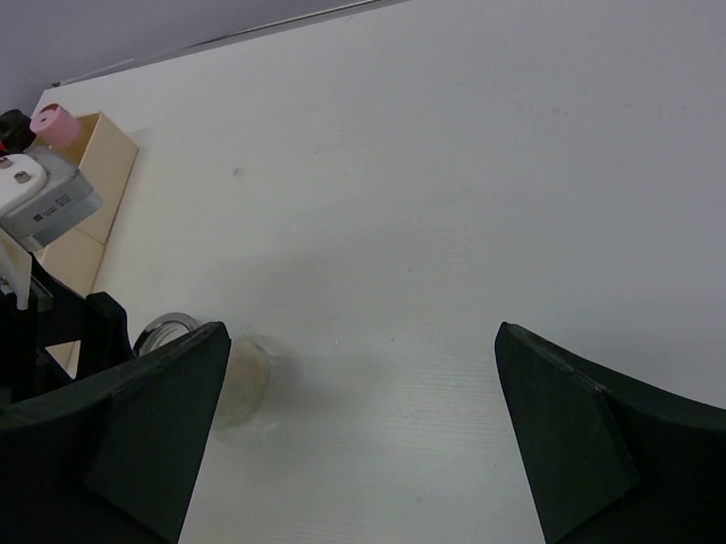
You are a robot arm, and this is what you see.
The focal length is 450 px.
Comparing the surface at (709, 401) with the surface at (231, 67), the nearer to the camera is the surface at (709, 401).
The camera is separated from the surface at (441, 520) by 32.8cm.
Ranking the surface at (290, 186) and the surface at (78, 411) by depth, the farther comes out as the surface at (290, 186).
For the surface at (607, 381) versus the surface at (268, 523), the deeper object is the surface at (268, 523).
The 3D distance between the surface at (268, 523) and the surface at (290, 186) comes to 34.4cm.
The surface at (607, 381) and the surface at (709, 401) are 29.8cm apart.
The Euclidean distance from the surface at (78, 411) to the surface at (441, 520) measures 31.9cm.
